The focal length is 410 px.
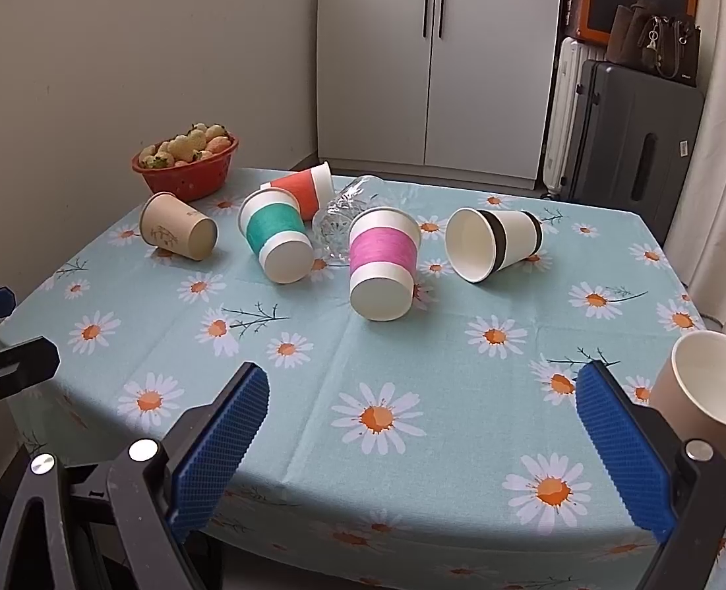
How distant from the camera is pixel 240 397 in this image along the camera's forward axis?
0.100 metres

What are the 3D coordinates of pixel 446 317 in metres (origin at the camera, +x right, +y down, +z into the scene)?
(0.077, 0.021, 0.373)

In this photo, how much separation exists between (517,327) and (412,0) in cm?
152.3

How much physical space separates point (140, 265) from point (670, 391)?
21.68 inches

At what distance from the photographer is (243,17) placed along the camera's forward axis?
1.052 m

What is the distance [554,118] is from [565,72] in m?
0.219

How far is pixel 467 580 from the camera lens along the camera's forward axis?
0.954 ft

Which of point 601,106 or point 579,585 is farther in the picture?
point 601,106

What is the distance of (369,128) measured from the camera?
168.7 centimetres

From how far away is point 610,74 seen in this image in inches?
33.89

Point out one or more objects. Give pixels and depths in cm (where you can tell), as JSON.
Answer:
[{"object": "black band", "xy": [499, 241]}, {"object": "beige cup", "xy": [714, 395], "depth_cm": 21.0}]

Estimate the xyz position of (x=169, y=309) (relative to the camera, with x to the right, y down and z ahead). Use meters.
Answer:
(-0.203, 0.018, 0.389)

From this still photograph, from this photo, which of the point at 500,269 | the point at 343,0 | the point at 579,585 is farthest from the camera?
the point at 343,0

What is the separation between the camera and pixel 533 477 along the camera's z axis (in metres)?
0.235

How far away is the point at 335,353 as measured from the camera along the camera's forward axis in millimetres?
341

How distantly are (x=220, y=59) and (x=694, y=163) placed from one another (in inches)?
59.24

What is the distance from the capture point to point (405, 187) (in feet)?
2.017

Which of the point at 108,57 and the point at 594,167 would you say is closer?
the point at 108,57
